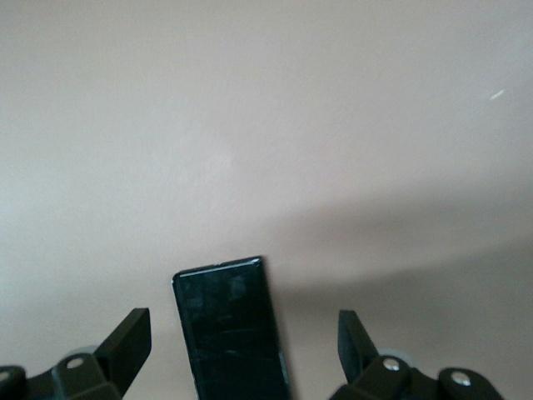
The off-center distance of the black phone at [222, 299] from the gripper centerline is 2.3 cm to the left.
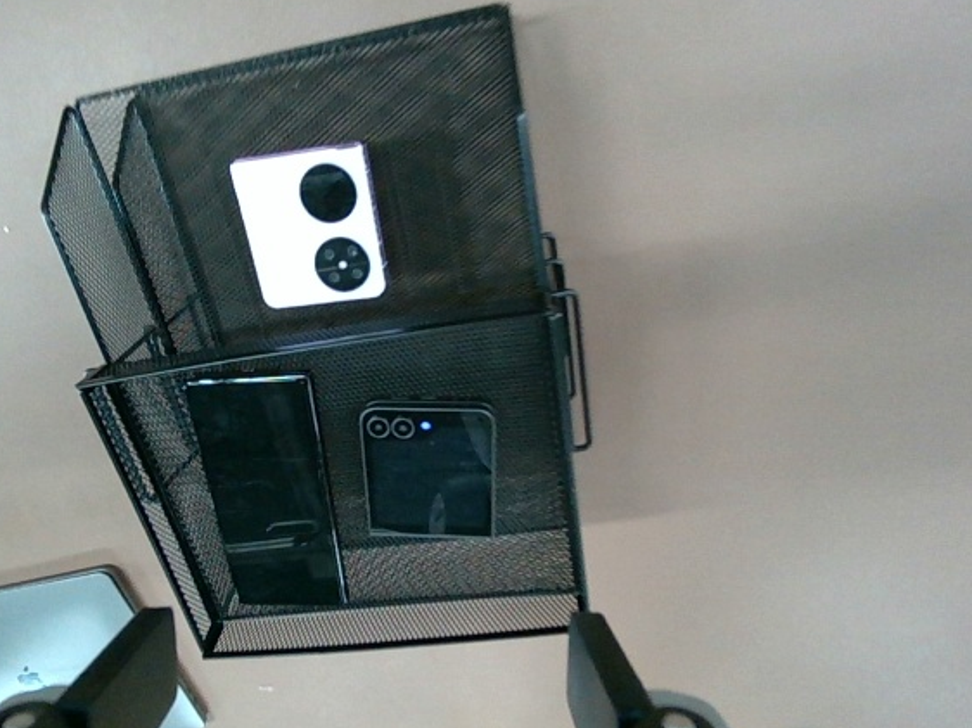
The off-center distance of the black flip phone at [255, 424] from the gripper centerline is 8.1 cm to the left.
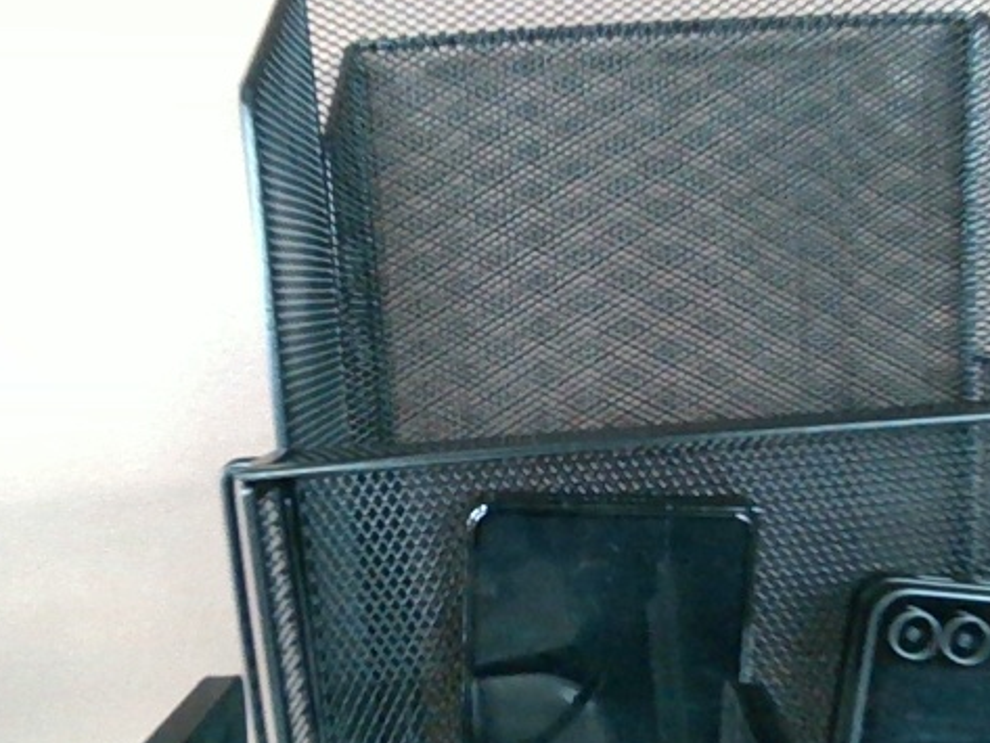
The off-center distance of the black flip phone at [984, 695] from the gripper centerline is 12.2 cm to the right.
